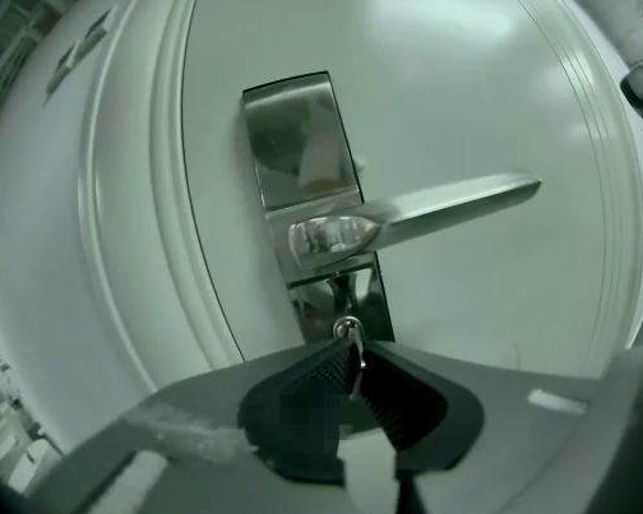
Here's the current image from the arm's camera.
[request] Estimate depth: the spot at <206, 293>. Reply in plain English.
[reply] The scene depth at the spot at <206, 293> is 135 mm.
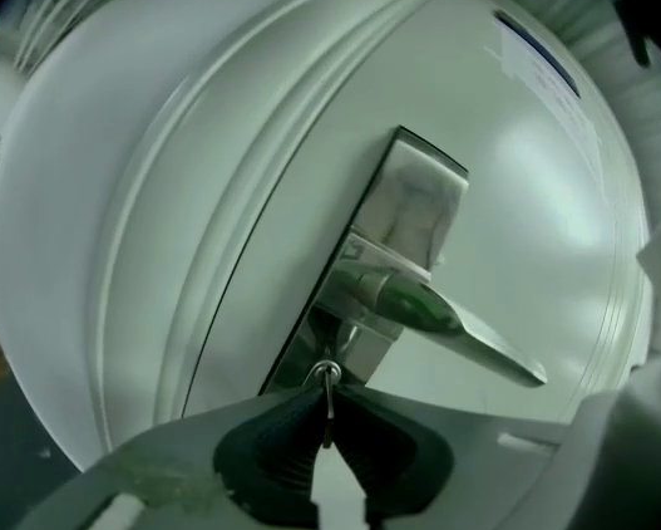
[request] Estimate depth: the plate near <414, 209>. Reply in plain English.
[reply] The scene depth at the plate near <414, 209> is 127 mm.
